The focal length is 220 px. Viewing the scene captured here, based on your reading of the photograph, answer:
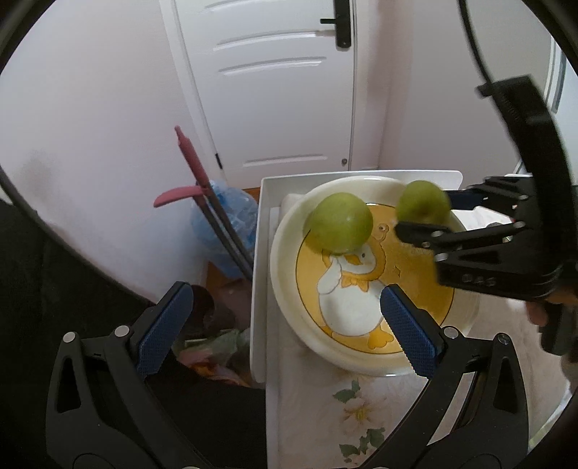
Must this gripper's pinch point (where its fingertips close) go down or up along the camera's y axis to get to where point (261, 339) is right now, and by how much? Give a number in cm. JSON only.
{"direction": "down", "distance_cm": 5.3}

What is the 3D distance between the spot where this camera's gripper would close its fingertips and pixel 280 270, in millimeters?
43

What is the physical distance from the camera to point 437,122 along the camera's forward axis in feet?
1.931

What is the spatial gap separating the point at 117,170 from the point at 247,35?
2.426ft

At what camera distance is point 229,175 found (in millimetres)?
1285

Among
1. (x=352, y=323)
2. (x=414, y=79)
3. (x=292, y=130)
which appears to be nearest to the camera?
(x=352, y=323)

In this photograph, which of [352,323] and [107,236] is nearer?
[352,323]

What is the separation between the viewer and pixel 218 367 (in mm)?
473

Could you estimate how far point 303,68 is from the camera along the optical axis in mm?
819

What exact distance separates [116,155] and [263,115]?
2.381 ft

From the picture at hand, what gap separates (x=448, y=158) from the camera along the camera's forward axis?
578 millimetres

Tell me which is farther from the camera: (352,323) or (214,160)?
(214,160)

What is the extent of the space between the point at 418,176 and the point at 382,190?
57 mm

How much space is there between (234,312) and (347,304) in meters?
0.810

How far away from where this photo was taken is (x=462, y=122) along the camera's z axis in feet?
1.505

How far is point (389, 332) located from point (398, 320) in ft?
0.288

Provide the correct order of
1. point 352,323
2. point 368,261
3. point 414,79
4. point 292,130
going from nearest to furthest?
point 352,323 < point 368,261 < point 414,79 < point 292,130

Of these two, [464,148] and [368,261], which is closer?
[368,261]

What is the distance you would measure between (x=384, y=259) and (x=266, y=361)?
14.0 cm

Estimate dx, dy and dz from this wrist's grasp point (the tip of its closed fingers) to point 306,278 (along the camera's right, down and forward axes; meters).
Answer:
(0.017, 0.016, 0.060)

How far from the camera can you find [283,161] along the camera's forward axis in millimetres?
1236

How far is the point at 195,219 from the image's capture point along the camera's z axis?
783 mm

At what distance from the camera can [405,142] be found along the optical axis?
863 mm

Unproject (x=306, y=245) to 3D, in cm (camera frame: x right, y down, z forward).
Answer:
(1.8, 2.4, 21.0)

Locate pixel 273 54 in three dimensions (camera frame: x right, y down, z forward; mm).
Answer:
(-63, -718, 763)

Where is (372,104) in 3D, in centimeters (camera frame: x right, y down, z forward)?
(42.2, -58.4, 94.6)

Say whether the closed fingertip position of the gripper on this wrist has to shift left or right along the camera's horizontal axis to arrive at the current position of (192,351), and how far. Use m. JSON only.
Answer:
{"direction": "left", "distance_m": 0.260}
